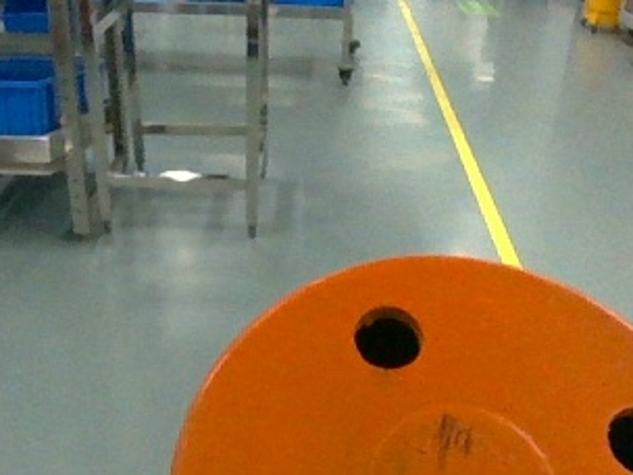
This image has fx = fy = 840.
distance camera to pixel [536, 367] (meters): 0.07
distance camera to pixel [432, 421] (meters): 0.07
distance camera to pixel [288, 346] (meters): 0.07
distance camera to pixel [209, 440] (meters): 0.07
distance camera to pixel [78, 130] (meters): 2.41
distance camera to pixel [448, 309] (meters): 0.07
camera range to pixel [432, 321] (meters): 0.07
